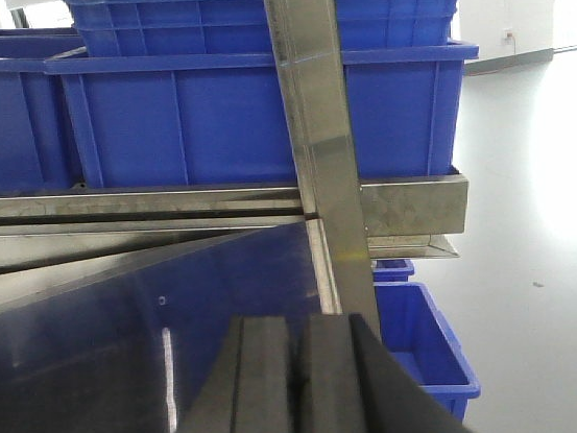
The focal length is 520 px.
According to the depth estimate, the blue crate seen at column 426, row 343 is 115.8 cm from the camera.
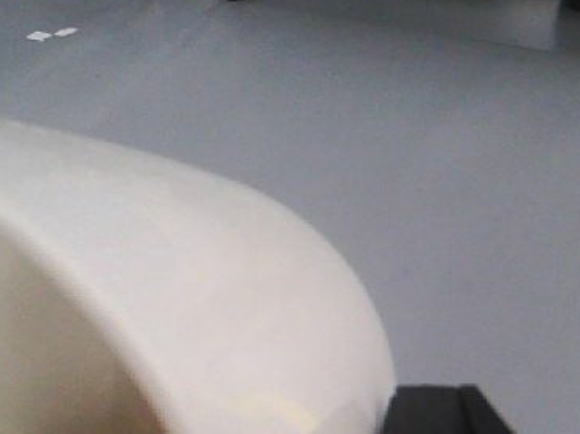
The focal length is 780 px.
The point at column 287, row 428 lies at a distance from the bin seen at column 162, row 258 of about 2.5 cm.
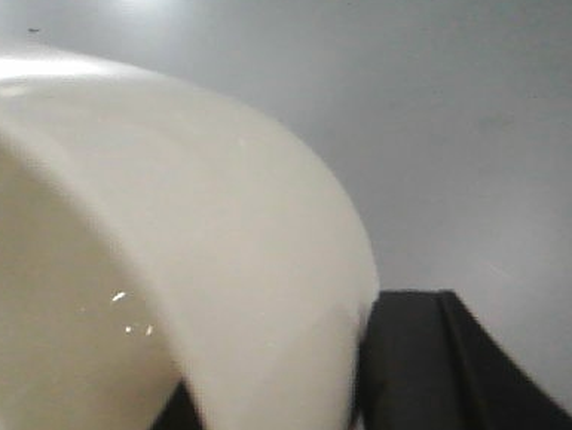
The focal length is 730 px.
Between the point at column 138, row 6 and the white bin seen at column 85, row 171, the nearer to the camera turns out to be the white bin seen at column 85, row 171.
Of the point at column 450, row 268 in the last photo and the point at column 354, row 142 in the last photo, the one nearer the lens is the point at column 450, row 268 in the last photo.
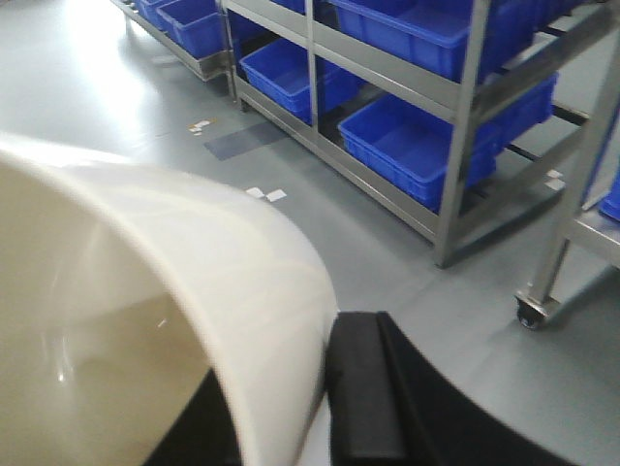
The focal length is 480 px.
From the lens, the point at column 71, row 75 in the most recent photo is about 267.6 cm away.
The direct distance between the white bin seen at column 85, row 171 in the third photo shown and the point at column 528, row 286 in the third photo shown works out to 129.4 cm.
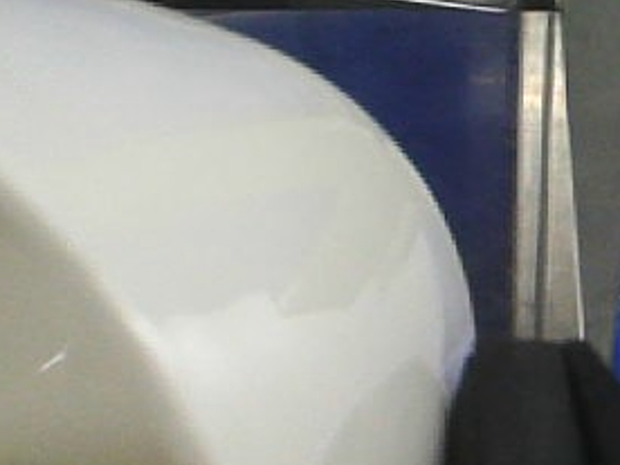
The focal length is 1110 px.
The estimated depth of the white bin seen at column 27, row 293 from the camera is 17.3 cm.
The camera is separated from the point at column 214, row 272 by 8.5 cm.
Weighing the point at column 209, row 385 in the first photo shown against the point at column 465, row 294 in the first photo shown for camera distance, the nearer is the point at column 209, row 385 in the first photo shown.
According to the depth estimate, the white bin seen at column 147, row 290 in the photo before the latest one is 16.3 cm from the camera.
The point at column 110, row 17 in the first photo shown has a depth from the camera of 56.4 cm.
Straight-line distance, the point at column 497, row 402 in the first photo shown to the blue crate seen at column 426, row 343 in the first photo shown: 35.8 cm.
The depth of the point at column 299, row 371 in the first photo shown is 9.9 cm.
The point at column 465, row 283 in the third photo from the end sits 132.8 cm from the camera.
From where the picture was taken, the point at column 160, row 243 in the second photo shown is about 9.8 cm away.
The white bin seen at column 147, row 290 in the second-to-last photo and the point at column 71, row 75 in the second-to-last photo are 292.3 cm apart.
